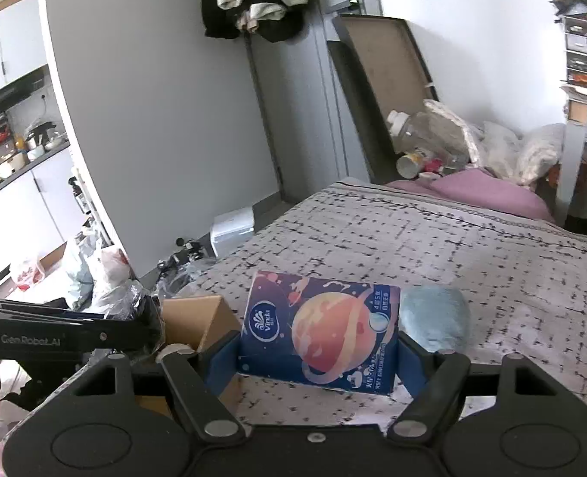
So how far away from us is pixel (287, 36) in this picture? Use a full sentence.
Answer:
The estimated depth of pixel (287, 36) from the camera is 116.0 centimetres.
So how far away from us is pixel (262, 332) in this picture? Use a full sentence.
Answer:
The estimated depth of pixel (262, 332) from the camera is 12.9 centimetres.
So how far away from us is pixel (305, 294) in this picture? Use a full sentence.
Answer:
The estimated depth of pixel (305, 294) from the camera is 13.4 centimetres.
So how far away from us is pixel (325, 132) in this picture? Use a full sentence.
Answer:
The estimated depth of pixel (325, 132) from the camera is 139.4 centimetres.
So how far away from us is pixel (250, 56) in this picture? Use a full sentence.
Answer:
The estimated depth of pixel (250, 56) from the camera is 145.1 centimetres.
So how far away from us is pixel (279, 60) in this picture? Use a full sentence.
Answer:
The estimated depth of pixel (279, 60) from the camera is 134.3 centimetres.
